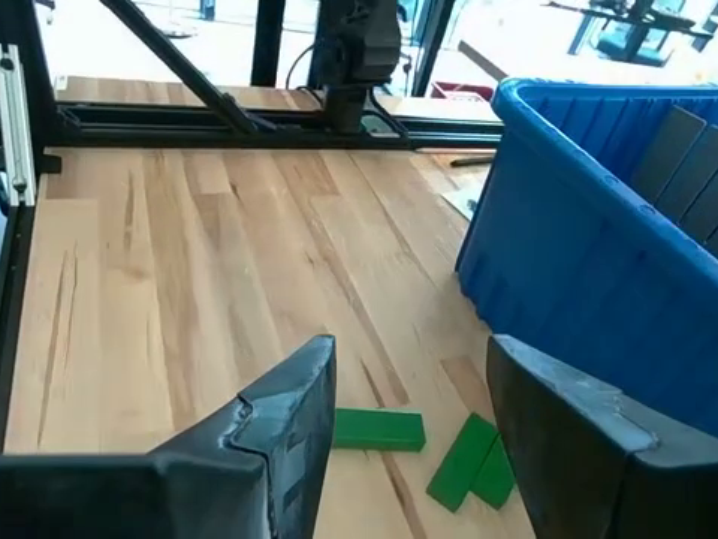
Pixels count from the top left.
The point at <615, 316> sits 29.9 cm from the camera.
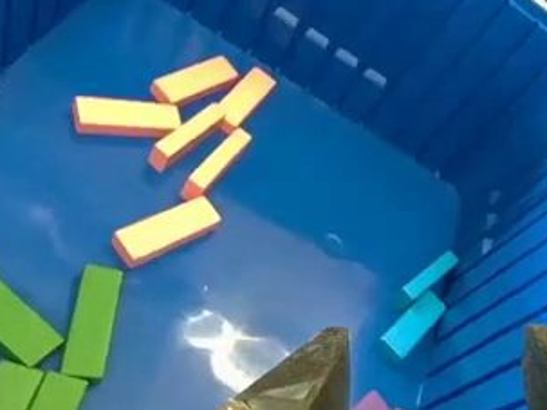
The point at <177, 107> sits 39.4 cm from the camera.
